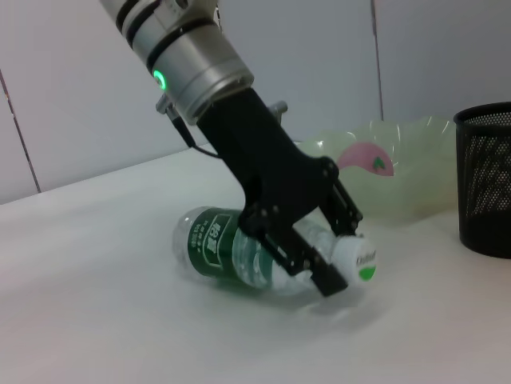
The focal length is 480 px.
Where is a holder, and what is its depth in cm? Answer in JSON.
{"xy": [486, 177], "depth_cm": 36.7}
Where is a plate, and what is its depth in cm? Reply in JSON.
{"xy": [399, 177], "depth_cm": 44.7}
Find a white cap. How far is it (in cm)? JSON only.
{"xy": [355, 258], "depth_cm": 31.6}
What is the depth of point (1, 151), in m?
0.80
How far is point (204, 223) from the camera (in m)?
0.39
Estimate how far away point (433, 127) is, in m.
0.60
